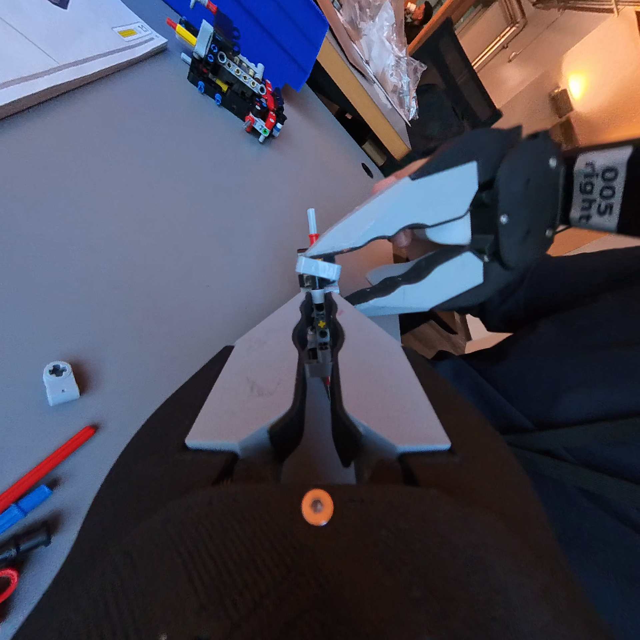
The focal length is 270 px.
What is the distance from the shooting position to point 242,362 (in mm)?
88

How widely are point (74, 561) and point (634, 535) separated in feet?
1.024

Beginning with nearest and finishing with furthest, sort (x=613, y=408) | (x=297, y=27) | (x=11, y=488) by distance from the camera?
(x=11, y=488)
(x=613, y=408)
(x=297, y=27)

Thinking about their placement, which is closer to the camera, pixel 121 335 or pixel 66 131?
pixel 121 335

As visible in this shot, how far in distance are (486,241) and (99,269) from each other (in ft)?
0.700

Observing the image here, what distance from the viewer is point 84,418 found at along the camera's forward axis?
0.348 feet

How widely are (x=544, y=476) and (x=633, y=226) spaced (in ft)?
0.686

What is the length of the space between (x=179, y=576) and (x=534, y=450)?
0.308 meters

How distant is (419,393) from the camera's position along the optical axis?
3.04 inches

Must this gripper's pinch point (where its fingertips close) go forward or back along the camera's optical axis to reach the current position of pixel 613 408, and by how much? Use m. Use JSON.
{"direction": "forward", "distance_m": 0.069}

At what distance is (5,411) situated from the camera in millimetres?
93

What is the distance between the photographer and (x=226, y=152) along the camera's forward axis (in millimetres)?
243

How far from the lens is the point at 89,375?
0.370 ft

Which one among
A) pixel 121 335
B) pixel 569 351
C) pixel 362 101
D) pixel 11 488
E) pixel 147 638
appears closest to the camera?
pixel 147 638

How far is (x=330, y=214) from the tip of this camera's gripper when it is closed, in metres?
0.217

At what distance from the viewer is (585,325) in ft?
0.897

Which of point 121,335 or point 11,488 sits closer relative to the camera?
point 11,488

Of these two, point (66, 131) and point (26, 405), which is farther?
point (66, 131)

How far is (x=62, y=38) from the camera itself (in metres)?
0.168

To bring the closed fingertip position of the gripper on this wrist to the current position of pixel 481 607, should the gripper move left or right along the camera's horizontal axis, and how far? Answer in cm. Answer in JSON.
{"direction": "right", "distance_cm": 2.4}

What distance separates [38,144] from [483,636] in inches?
9.29

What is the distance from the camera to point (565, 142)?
4.490 metres

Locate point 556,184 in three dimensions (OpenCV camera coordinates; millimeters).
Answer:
(140, -80, 160)

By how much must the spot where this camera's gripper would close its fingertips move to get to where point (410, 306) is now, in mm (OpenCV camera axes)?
(53, 7, 4)

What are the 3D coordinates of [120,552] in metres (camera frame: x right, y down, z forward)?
(-0.033, 0.038, 0.044)

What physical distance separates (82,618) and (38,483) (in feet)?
0.271

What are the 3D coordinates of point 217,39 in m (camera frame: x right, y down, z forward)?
(-0.087, -0.238, 0.228)
